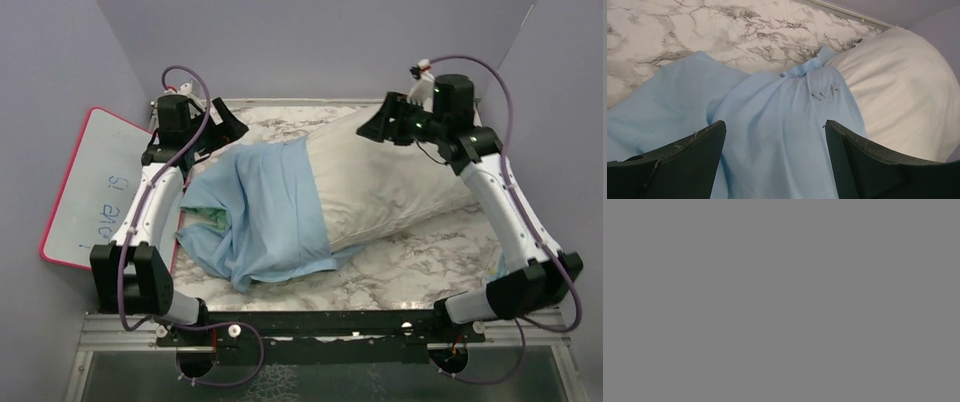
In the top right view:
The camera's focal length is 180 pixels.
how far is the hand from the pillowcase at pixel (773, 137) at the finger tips 87 mm
